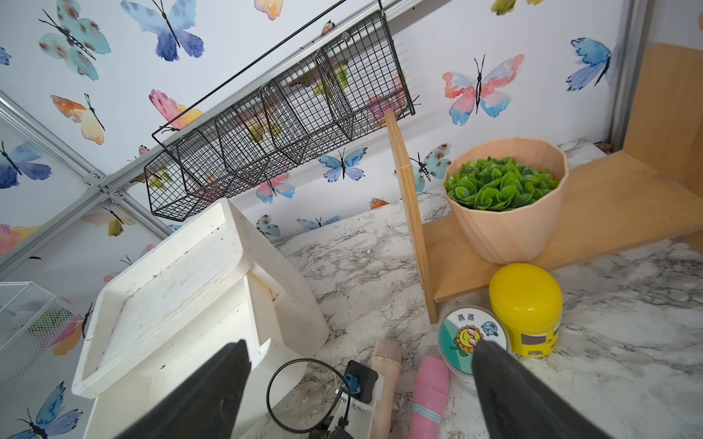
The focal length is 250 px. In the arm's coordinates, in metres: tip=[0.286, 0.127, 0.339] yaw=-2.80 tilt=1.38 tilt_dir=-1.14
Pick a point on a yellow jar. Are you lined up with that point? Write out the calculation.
Yellow jar: at (526, 307)
Going straight down, the gripper lands: below the image
Gap right in the image ~ 0.110 m
Gap up in the image ~ 0.115 m
Image right, in the arm's axes = (cos(yaw), sin(yaw)) = (cos(-2.80), sin(-2.80)) = (-0.942, -0.335)
Image up, in the arm's axes = (-sin(yaw), cos(yaw)) = (0.335, -0.942)
Move = gap right * image right + gap up * image up = 0.110 * (-0.942, -0.335) + 0.115 * (0.335, -0.942) = (-0.065, -0.145) m
New position = tip + move = (0.286, 0.127) + (-0.065, -0.145) = (0.221, -0.018) m
Distance to move = sqrt((-0.065)**2 + (-0.145)**2) = 0.159 m
Lined up (within 0.02 m)? 0.159 >= 0.02, so no
